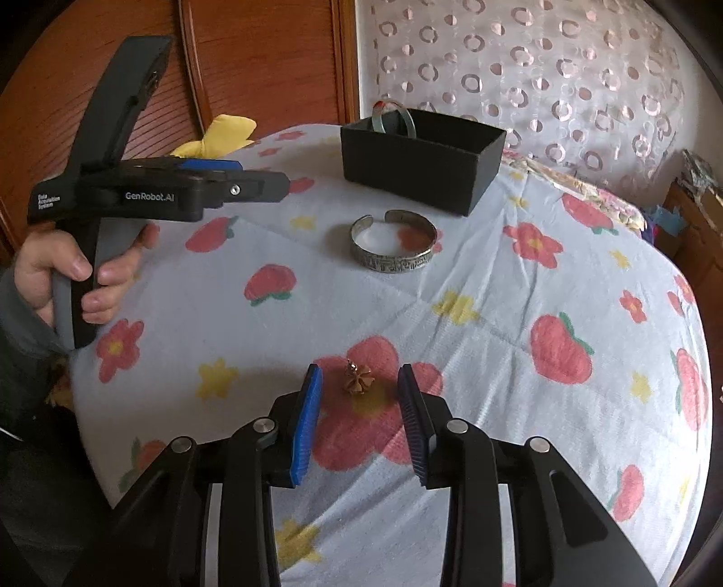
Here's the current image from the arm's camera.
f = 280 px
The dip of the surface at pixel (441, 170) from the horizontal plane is 89°.
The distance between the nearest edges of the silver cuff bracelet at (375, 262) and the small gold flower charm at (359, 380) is 2.5 inches.
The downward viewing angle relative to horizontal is 49°.
